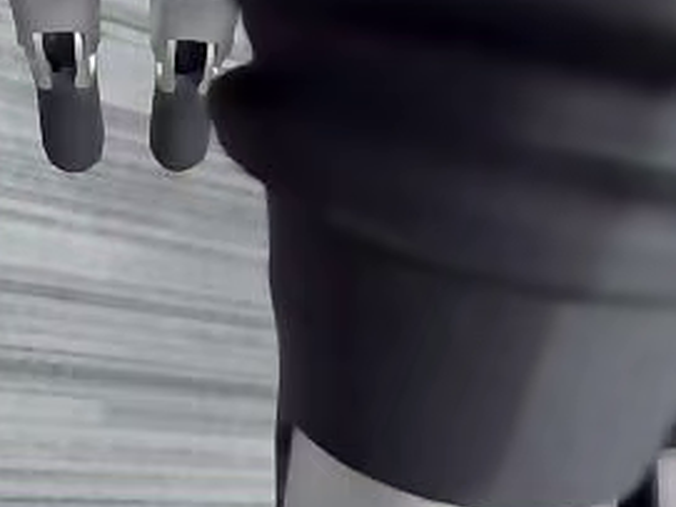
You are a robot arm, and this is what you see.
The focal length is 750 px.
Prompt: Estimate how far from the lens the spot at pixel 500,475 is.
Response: 6.7 cm

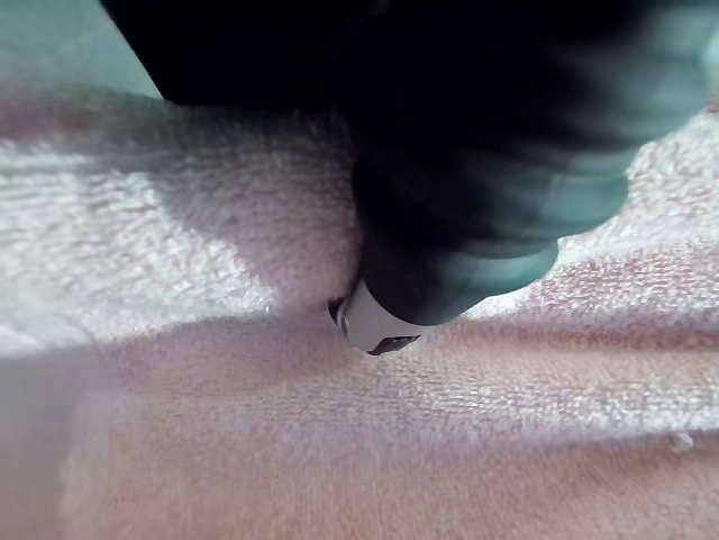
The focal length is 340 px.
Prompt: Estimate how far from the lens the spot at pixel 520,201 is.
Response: 6.9 cm

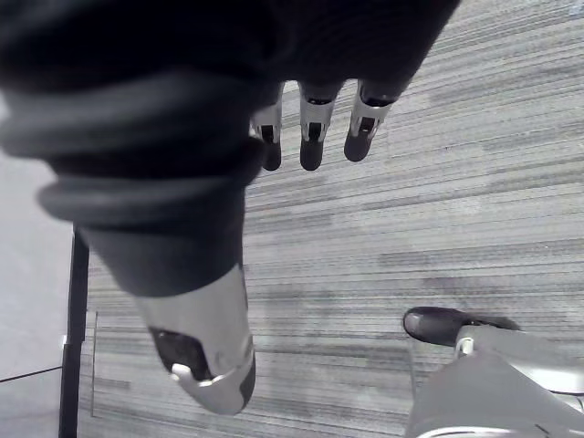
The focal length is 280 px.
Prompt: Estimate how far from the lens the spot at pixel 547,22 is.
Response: 54.5 cm

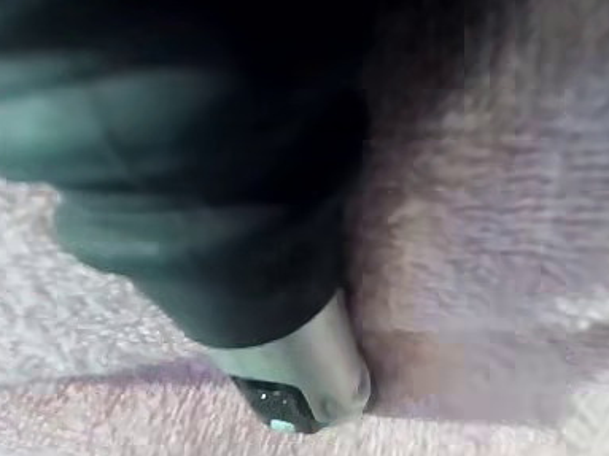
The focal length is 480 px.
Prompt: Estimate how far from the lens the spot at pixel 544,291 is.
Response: 7.3 cm

